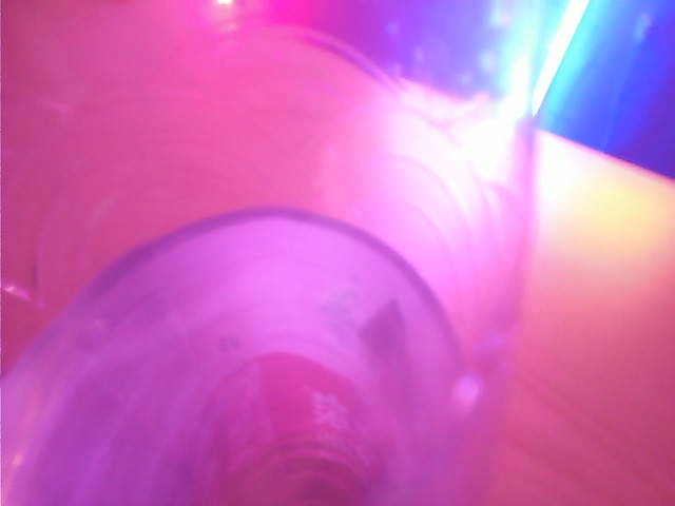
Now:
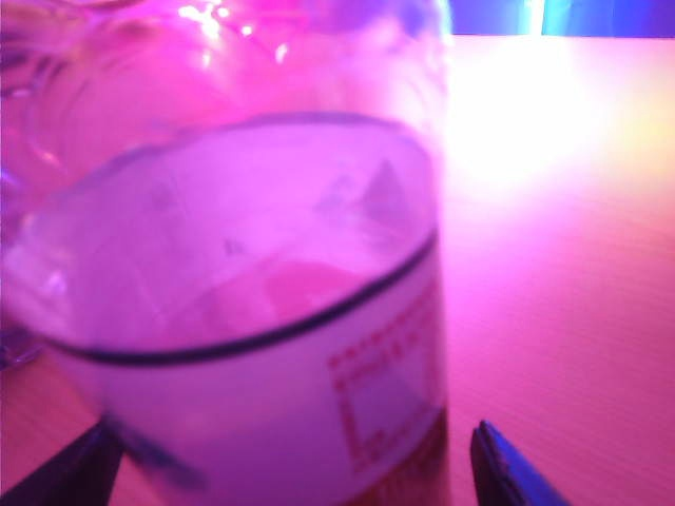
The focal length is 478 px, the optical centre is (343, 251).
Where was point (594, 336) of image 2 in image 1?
out of view
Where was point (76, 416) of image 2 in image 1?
out of view
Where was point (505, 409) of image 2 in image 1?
out of view
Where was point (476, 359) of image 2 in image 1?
out of view
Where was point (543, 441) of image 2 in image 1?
out of view
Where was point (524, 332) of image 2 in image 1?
out of view
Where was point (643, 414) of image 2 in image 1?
out of view
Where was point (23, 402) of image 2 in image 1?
out of view
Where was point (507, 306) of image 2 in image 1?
out of view
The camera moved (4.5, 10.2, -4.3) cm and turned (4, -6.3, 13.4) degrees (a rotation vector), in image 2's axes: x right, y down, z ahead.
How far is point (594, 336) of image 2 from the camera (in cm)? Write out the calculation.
Match in image 1: out of view, so can't triangulate
Depth by eye ≈ 20.6 cm
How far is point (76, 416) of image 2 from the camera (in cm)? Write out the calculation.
Match in image 1: out of view, so can't triangulate
Depth by eye ≈ 21.3 cm
